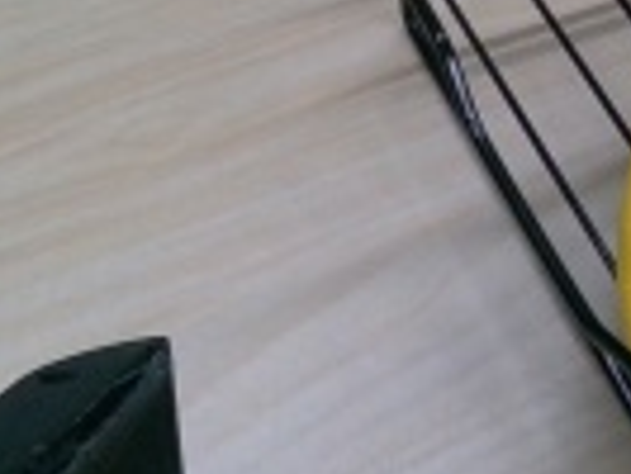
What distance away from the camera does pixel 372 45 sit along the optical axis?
0.273m

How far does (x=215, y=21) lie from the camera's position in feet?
0.928

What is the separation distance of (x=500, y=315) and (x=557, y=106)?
62mm

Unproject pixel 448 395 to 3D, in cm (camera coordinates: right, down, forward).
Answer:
(2.8, 3.4, 21.7)

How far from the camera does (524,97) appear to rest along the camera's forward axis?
0.850ft

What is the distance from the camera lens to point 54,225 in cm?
25.2

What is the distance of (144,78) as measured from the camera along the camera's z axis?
0.274 meters

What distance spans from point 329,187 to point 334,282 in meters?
0.026

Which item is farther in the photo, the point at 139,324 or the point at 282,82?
the point at 282,82

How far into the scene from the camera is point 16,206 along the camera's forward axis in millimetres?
257

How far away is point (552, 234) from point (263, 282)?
67 mm

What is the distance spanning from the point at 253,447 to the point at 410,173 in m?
0.076

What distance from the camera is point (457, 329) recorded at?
0.225 metres

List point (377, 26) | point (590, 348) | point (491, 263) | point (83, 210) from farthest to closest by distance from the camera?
point (377, 26), point (83, 210), point (491, 263), point (590, 348)

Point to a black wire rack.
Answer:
(491, 49)

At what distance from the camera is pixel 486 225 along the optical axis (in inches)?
9.42

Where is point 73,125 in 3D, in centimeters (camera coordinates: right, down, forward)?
(-5.5, -2.6, 26.8)

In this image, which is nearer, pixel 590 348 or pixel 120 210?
pixel 590 348
